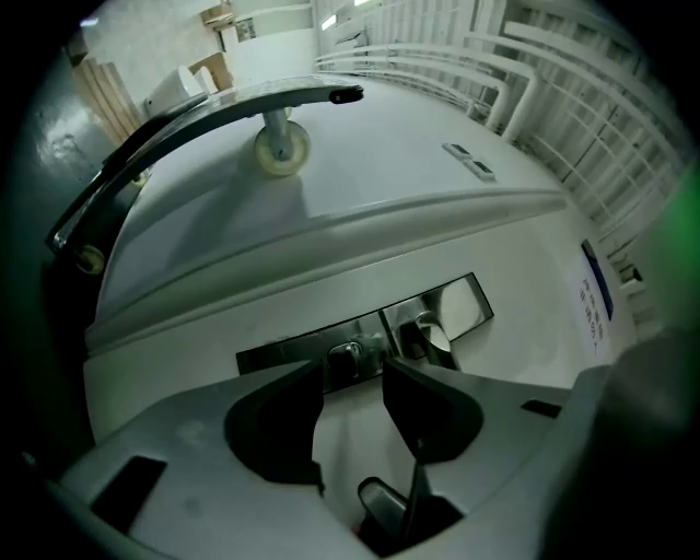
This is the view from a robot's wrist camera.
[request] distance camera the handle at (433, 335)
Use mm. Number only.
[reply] 120
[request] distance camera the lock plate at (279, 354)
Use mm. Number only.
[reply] 160
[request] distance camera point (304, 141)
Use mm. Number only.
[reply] 282
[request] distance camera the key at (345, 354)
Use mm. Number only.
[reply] 159
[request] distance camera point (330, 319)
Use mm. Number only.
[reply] 182
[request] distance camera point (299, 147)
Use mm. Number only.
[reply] 286
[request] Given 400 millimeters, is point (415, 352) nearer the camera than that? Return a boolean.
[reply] true
